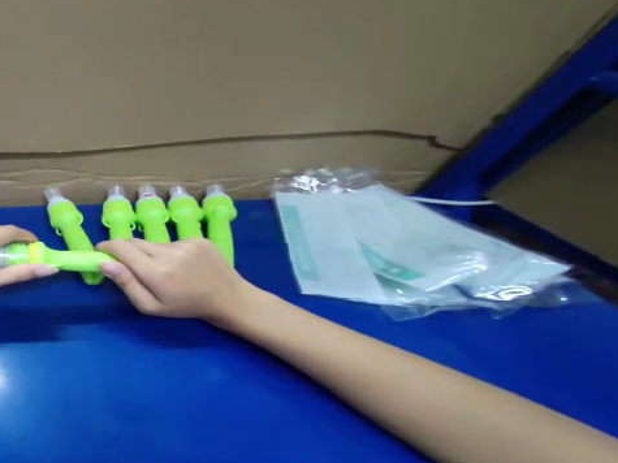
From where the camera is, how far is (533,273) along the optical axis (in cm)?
54.8

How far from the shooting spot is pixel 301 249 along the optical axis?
52.1 cm

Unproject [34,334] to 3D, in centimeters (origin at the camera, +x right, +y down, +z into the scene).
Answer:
(-17.3, 10.2, 28.4)

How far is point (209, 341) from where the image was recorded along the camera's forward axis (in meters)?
0.350

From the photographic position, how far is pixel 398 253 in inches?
21.65

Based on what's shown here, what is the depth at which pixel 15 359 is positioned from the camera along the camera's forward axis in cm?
25.7

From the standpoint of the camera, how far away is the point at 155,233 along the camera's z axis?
0.442 m

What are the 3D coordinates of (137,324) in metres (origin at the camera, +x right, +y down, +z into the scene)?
(-0.106, 0.094, 0.336)

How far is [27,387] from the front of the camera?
24.3cm

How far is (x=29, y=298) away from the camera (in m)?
0.313

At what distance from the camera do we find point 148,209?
1.514 ft

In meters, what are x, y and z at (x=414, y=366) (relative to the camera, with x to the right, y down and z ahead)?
(0.061, 0.112, 0.351)
